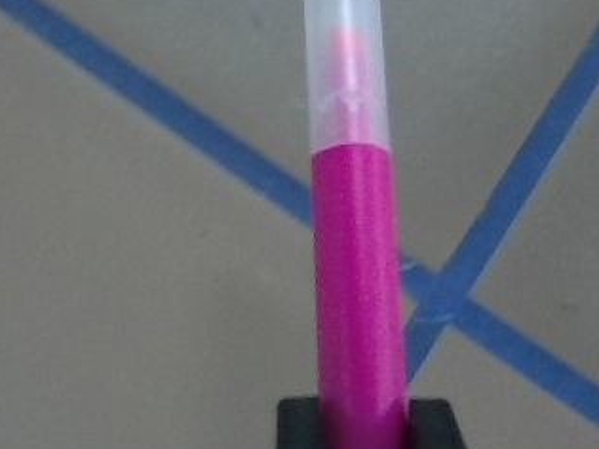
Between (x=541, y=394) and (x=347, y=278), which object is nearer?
(x=347, y=278)

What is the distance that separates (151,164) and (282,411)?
119mm

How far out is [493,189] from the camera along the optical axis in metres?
0.263

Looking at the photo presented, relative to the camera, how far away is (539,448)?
0.256 metres

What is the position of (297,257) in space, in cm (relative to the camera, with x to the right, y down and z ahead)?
(-0.1, 0.9, 25.7)

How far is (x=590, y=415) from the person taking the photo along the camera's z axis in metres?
0.258

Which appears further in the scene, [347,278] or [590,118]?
[590,118]

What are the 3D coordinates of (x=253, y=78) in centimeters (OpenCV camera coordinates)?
(-1.4, -4.4, 26.2)

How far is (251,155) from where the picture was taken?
259mm

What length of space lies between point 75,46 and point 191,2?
3.7cm

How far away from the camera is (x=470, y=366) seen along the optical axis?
0.257 m

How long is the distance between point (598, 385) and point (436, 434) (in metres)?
0.129

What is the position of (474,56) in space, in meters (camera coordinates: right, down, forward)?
(0.054, -0.051, 0.267)

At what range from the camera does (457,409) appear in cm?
25.6

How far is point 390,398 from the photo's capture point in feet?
0.497

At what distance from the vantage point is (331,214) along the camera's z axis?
16.2 cm

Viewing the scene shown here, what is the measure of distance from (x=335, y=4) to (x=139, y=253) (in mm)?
109

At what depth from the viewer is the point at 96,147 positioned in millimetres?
257

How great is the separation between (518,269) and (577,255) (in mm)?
18

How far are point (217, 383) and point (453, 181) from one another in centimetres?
9.0
